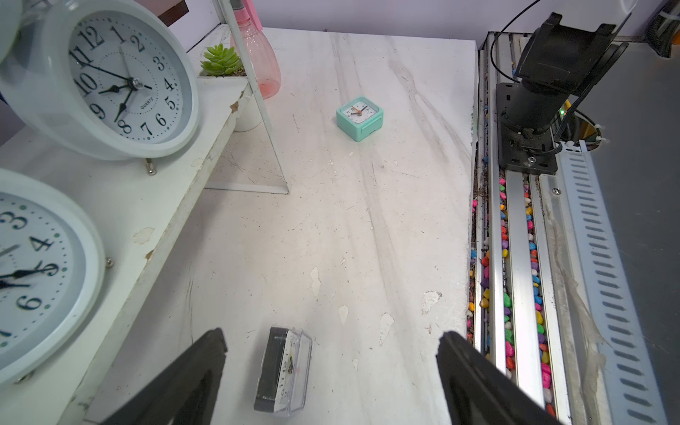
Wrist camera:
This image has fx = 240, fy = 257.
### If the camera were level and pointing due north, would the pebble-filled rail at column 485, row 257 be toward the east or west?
east

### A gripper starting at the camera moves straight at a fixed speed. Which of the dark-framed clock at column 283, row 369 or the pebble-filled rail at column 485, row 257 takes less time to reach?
the dark-framed clock

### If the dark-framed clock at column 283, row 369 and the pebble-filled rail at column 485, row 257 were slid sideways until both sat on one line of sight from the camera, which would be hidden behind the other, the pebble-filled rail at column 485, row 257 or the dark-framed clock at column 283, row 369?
the pebble-filled rail

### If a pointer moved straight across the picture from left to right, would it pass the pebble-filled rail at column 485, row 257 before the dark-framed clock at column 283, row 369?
no

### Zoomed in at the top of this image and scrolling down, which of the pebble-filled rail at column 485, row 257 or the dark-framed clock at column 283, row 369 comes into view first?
the pebble-filled rail

